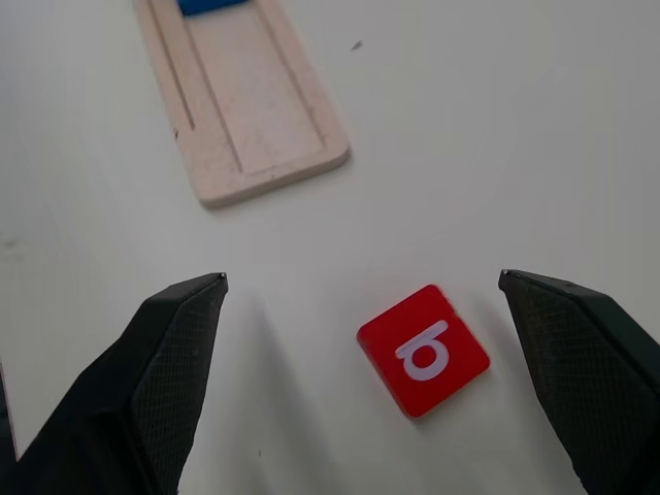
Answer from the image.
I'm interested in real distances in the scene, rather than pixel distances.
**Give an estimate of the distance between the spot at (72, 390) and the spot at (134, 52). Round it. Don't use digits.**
fifteen centimetres

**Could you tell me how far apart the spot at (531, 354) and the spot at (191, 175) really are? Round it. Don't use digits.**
twelve centimetres

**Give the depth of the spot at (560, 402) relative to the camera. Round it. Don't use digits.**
eight centimetres

